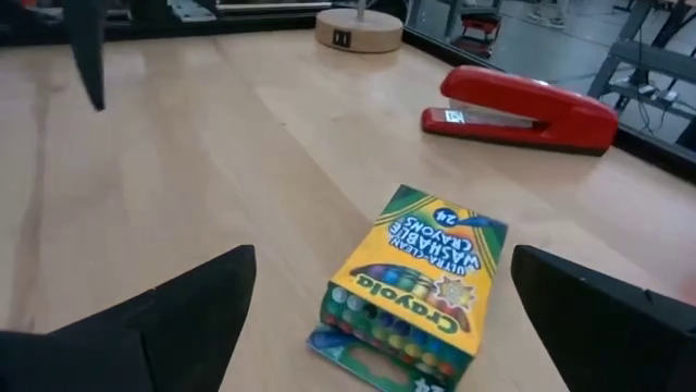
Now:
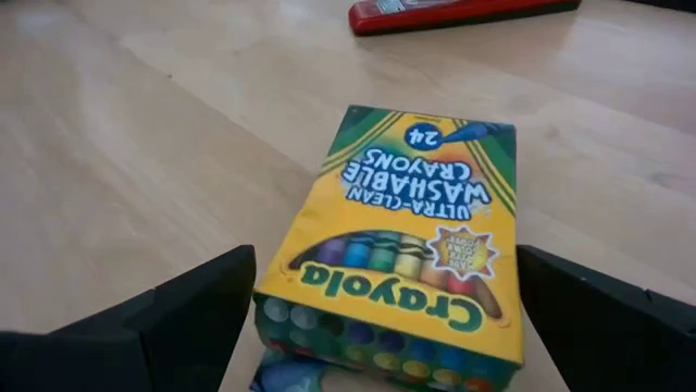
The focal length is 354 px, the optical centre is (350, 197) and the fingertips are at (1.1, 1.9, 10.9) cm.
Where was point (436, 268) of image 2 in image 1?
[437, 297]
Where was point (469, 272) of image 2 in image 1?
[455, 304]
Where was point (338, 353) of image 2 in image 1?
[368, 330]
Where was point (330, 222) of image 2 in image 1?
[377, 255]
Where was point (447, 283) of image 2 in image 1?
[441, 306]
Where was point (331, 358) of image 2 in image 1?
[360, 334]
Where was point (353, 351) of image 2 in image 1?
[378, 330]
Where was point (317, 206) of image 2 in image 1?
[370, 243]
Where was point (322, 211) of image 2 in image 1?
[373, 247]
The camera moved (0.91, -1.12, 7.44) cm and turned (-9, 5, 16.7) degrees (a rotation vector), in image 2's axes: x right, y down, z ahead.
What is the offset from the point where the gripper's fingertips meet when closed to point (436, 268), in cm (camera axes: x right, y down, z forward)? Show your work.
Same point in image 1: (437, 297)
Lens distortion: small
With the camera's turn undone = (437, 297) rotated by (9, -5, -16.7) degrees = (419, 215)
Parallax in y = 215 - 268 = -53 px
Pixels from centre = 215 - 197 = 18 px
Depth = (focal length * move down - pixels from centre * move ahead) / parallax = (354 * (-1.12) - 18 * 7.44) / (-53) = (-396.48 - 133.92) / (-53) = -530.4 / (-53) = 10.0 cm
Right of the camera = (x - centre x) * depth / focal length = (436 - 350) * 10.0 / 354 = 2.4 cm
Down from the camera = (y - centre y) * depth / focal length = (268 - 197) * 10.0 / 354 = 2.0 cm
Offset = (right, down, depth) - fingertips = (2.4, 2.0, 10.0) - (1.1, 1.9, 10.9) = (1.3, 0.1, -0.9) cm
Between the fingers? yes
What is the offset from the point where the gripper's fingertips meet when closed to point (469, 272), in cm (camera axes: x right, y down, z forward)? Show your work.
Same point in image 1: (455, 304)
Lens distortion: small
With the camera's turn undone = (455, 304) rotated by (9, -5, -16.7) degrees = (437, 216)
Parallax in y = 216 - 272 = -56 px
Pixels from centre = 216 - 197 = 19 px
Depth = (focal length * move down - pixels from centre * move ahead) / parallax = (354 * (-1.12) - 19 * 7.44) / (-56) = (-396.48 - 141.36) / (-56) = -537.84 / (-56) = 9.6 cm
Right of the camera = (x - centre x) * depth / focal length = (469 - 350) * 9.6 / 354 = 3.2 cm
Down from the camera = (y - centre y) * depth / focal length = (272 - 197) * 9.6 / 354 = 2.0 cm
Offset = (right, down, depth) - fingertips = (3.2, 2.0, 9.6) - (1.1, 1.9, 10.9) = (2.1, 0.1, -1.3) cm
Between the fingers? maybe
